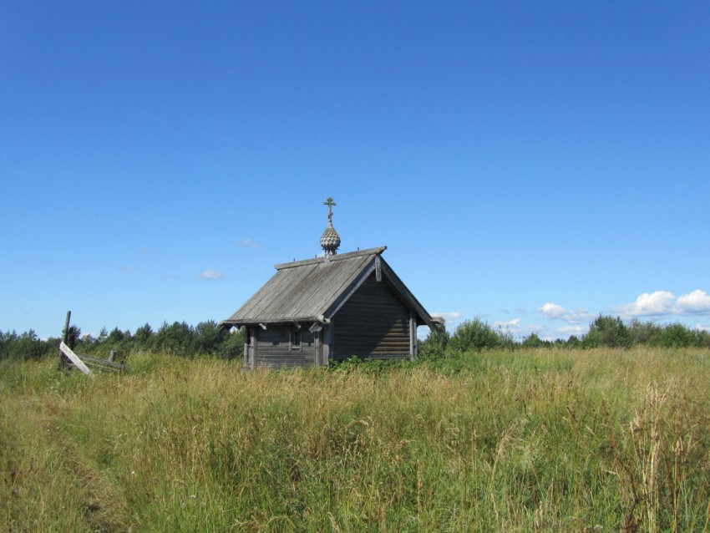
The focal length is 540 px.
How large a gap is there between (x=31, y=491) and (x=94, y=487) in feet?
2.86

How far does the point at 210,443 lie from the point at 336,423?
1.40 metres

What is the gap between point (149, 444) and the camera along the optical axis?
7.09 m

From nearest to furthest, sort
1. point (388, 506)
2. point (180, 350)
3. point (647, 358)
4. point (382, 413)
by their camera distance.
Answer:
point (388, 506), point (382, 413), point (647, 358), point (180, 350)

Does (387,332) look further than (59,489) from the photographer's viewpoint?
Yes

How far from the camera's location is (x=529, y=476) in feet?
15.5

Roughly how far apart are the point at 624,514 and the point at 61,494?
218 inches

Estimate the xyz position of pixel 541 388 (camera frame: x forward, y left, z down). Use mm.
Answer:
(7238, -2490, 1621)

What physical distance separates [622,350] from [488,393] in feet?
67.6

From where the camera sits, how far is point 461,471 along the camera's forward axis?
4500 millimetres

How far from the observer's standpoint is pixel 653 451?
3.10 meters

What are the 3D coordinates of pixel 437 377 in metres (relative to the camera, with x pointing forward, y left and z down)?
(10.02, -1.52, 2.04)

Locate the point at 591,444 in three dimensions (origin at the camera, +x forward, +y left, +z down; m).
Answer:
(5.32, -2.32, 1.74)

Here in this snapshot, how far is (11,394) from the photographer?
15047 mm

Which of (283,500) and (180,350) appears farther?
(180,350)

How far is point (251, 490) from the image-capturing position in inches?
195

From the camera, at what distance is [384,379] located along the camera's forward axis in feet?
33.9

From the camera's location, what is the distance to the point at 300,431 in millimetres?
6039

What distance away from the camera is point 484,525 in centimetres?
384

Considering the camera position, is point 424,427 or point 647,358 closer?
point 424,427

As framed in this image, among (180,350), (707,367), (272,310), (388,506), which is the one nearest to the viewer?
(388,506)

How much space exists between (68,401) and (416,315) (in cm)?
1261

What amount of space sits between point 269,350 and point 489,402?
15894 millimetres
